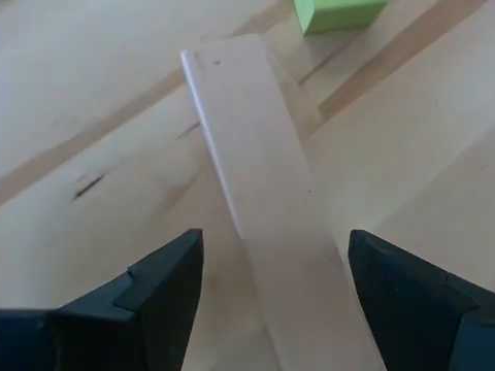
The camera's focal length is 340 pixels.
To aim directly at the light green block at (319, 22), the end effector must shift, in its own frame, up.
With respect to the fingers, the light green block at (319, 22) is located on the right.
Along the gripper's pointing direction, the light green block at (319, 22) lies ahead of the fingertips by 2.0 in.
